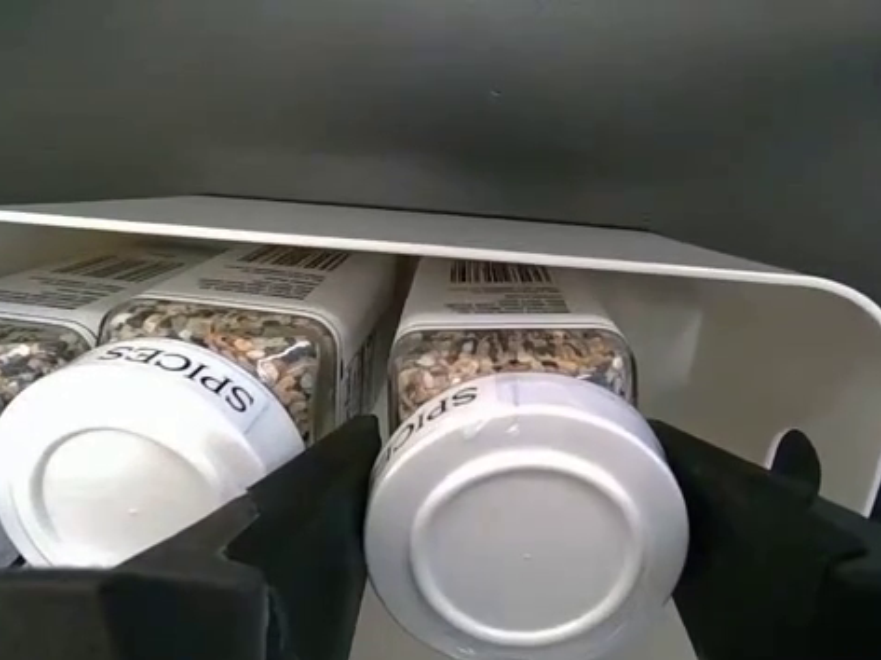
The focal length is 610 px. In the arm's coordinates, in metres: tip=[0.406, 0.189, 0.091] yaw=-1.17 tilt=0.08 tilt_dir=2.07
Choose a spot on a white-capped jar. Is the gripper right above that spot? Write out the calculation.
White-capped jar: pixel (524, 532)
Where the gripper would land: (512, 444)
Error right in the image ≈ 0.002 m
Error up in the image ≈ 0.004 m
Image right, in the arm's axes = (cos(yaw), sin(yaw)) = (cos(-1.17), sin(-1.17)) = (0.390, -0.921)
Image up, in the arm's axes = (-sin(yaw), cos(yaw)) = (0.921, 0.390)
Move = error right × image right + error up × image up = 0.002 × (0.390, -0.921) + 0.004 × (0.921, 0.390) = (0.004, 0.000) m
Target = tip + move = (0.406, 0.189) + (0.004, 0.000) = (0.410, 0.189) m
Length of the move = √(0.004² + 0.000²) = 0.004 m
Lined up (within 0.02 m)? 0.004 < 0.02, so yes
